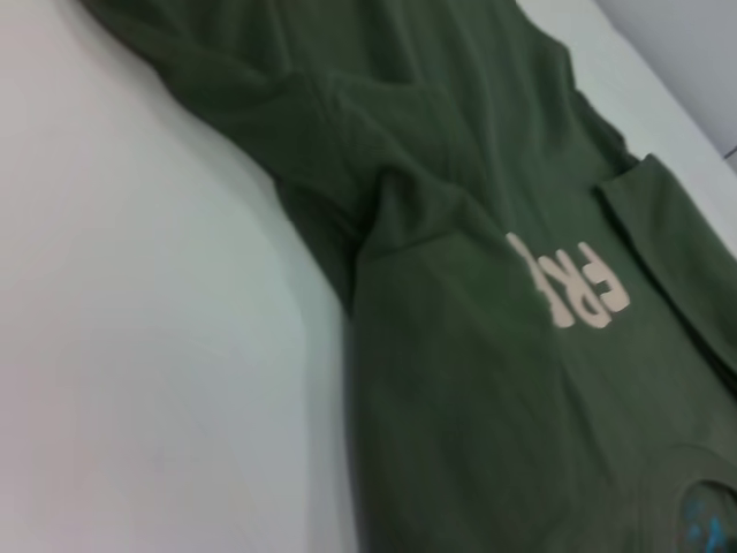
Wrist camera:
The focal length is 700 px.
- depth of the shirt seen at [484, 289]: 26.5 cm.
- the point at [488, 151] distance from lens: 41.1 cm.
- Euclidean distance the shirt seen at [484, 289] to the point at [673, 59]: 78.8 cm.
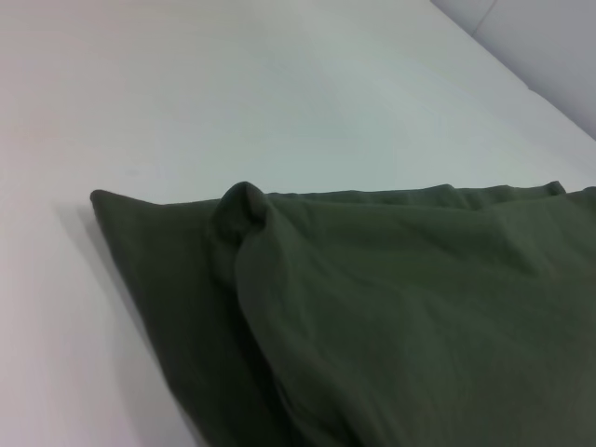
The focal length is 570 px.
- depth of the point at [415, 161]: 52.0 cm.
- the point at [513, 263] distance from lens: 42.9 cm.
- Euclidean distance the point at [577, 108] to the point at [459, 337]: 80.6 cm.
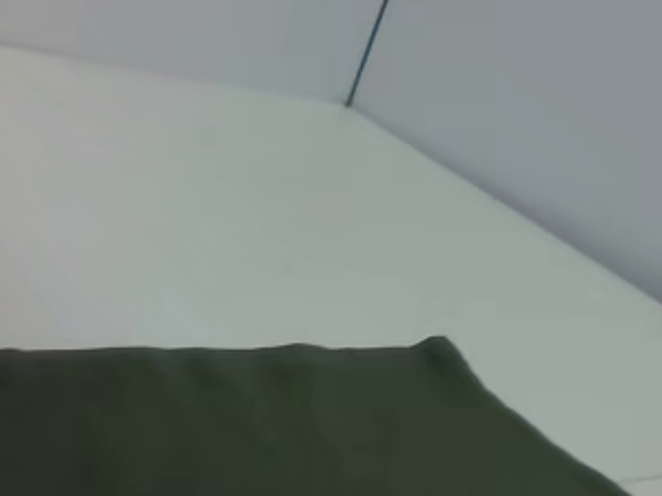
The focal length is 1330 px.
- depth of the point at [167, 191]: 84.9 cm.
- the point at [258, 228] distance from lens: 84.6 cm.
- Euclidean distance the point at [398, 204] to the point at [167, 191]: 22.9 cm.
